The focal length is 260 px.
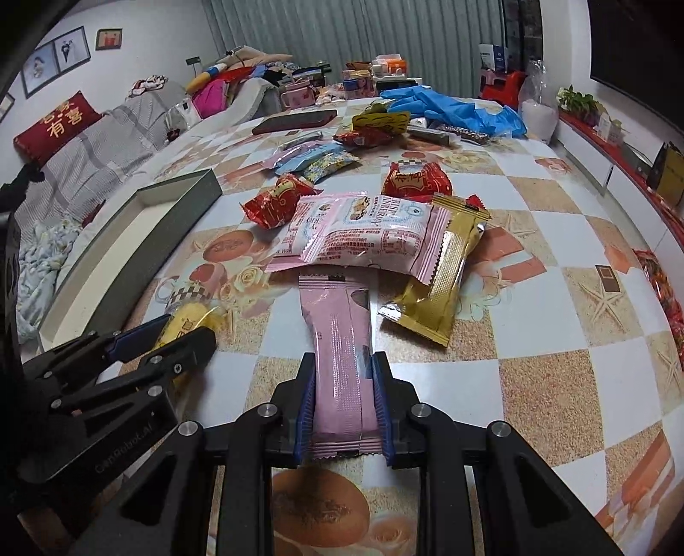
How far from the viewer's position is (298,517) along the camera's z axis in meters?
0.086

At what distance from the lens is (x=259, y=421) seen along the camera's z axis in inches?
2.78

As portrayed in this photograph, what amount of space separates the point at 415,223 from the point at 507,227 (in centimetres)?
9.4

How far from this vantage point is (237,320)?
0.160 m

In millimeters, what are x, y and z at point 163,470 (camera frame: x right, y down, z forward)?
(-50, 49, 47)

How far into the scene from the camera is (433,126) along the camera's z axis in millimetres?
294

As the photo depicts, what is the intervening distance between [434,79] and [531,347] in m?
3.275

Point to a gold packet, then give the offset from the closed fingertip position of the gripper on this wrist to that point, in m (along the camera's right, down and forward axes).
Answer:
[440, 282], offset (0.049, -0.042, 0.002)

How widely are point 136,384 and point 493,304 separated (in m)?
0.189

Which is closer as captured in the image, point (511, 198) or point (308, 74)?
point (511, 198)

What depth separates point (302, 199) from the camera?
204mm

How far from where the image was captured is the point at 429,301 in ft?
0.424

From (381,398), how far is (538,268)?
0.140 metres

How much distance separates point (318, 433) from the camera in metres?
0.095

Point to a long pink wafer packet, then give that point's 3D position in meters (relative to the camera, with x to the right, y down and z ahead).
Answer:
(340,355), at (-0.002, 0.027, 0.112)

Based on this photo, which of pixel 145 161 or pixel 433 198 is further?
pixel 145 161

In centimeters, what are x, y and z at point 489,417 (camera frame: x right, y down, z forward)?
(6.8, 5.8, 10.0)

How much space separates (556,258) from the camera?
143mm

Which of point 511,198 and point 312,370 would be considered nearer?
point 312,370
